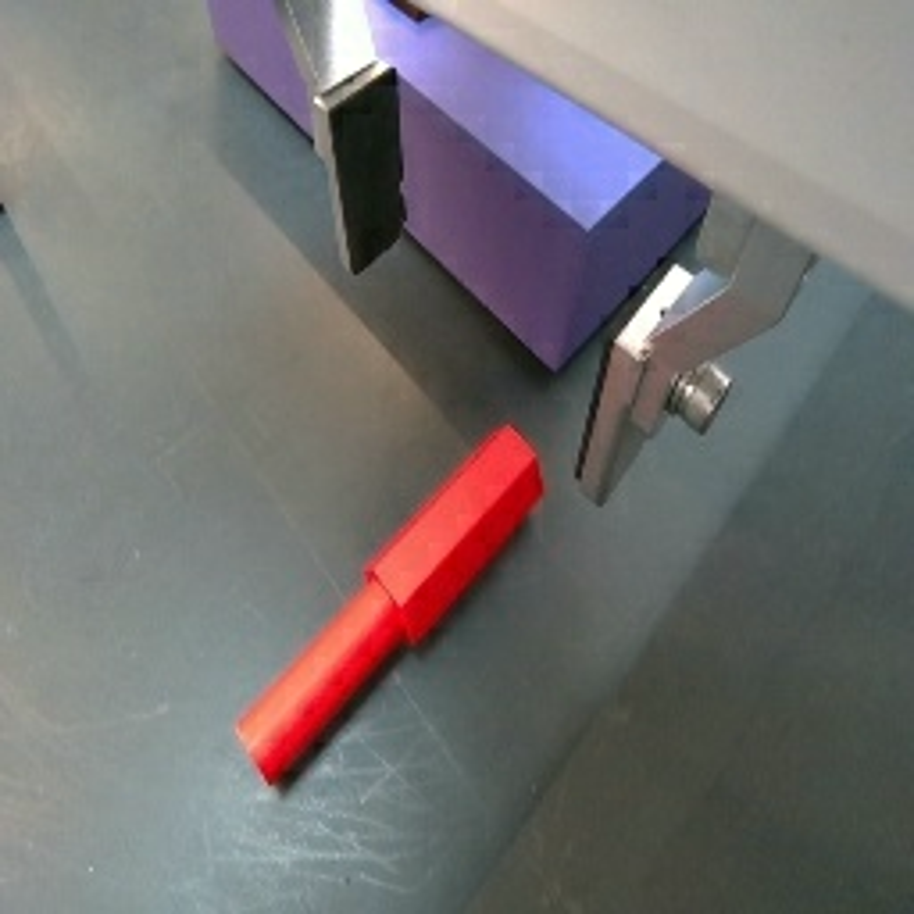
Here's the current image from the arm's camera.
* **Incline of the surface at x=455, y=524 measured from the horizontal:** 1 deg
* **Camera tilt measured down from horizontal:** 56 deg
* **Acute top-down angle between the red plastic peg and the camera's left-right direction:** 43 deg
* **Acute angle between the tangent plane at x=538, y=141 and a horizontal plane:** 1 deg
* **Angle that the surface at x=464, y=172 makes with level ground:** 89 deg
